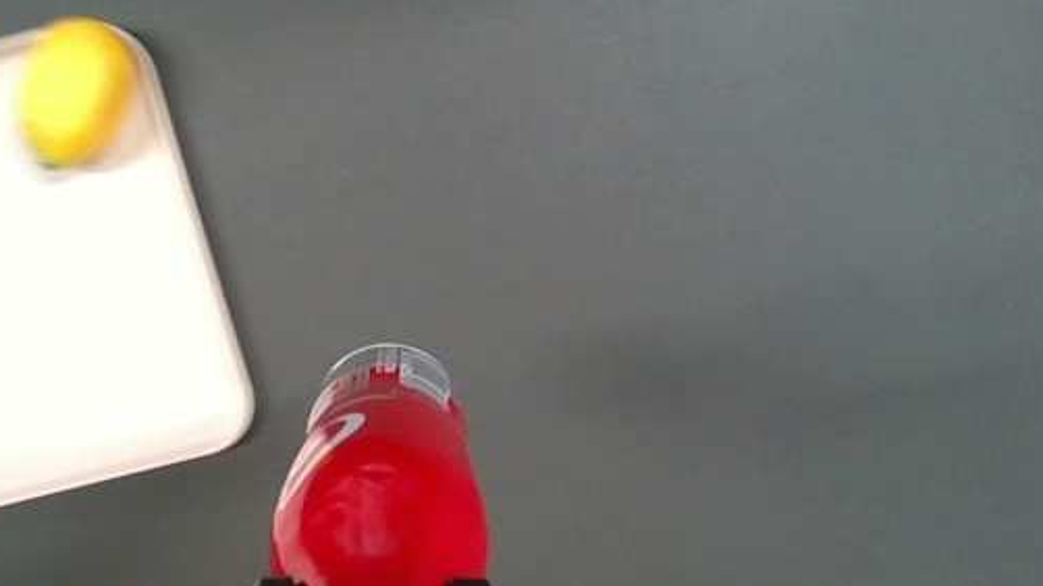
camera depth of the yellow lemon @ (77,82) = 422 millimeters
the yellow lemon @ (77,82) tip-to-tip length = 83 millimeters
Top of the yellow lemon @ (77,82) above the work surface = 54 millimeters
